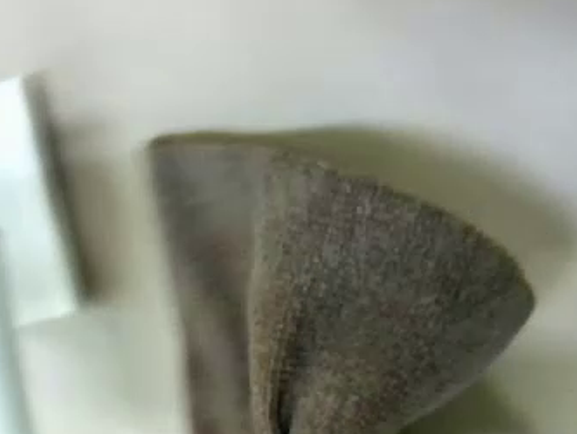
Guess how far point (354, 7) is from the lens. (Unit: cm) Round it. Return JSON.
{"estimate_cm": 17}

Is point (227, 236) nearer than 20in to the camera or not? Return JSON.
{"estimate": true}

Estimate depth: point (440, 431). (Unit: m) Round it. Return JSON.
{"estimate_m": 0.19}

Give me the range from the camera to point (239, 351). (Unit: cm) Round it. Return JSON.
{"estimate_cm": 20}

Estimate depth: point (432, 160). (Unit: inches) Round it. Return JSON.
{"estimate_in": 7}

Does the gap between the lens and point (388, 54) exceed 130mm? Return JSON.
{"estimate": true}

